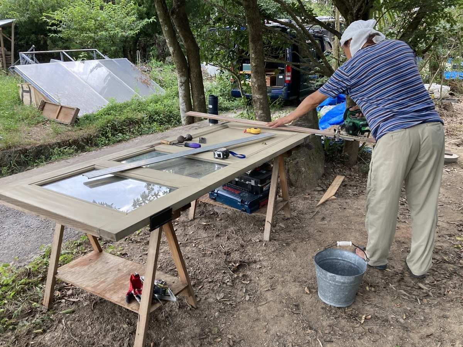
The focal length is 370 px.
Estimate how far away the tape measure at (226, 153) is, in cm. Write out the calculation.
Endpoints: (213, 156), (245, 154)
Actual size ≈ 20.1 cm
Apparent size = √((245 - 213)² + (156 - 154)²) = 32 px
Depth = focal length × actual size / apparent size = 370 × 20.1 / 32 = 232.4 cm
